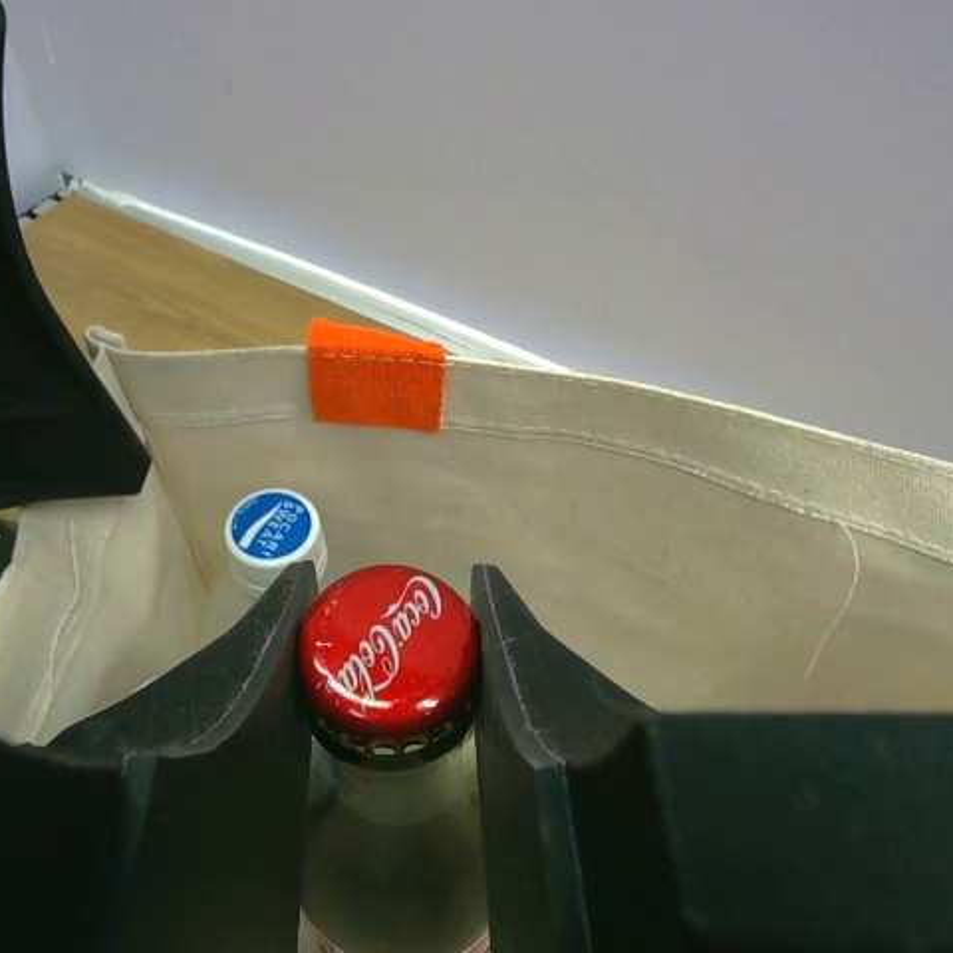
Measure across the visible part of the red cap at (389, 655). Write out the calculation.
Physical size ~ 2.3 cm
Edges: (300, 655), (477, 655)
Size in pixels = 477 - 300 = 177 px
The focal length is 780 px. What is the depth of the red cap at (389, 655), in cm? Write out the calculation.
Depth = focal length * physical size / size in pixels = 780 * 2.3 / 177 = 10.1 cm
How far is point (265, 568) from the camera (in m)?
0.230
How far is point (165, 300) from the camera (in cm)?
59.5
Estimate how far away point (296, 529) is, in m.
0.235
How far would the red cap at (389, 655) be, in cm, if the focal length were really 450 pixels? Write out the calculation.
Depth = focal length * physical size / size in pixels = 450 * 2.3 / 177 = 5.8 cm
